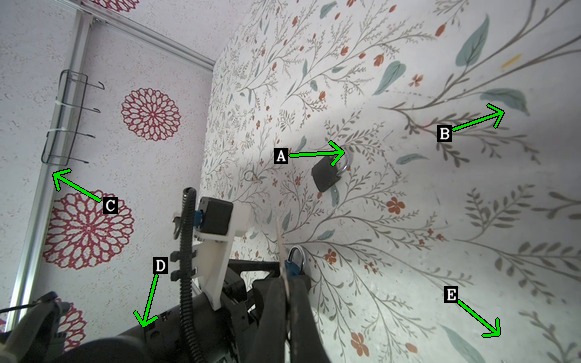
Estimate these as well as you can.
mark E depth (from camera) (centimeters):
12.0
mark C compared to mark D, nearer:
mark D
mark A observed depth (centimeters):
21.9
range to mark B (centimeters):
13.0
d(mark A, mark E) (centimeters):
16.3
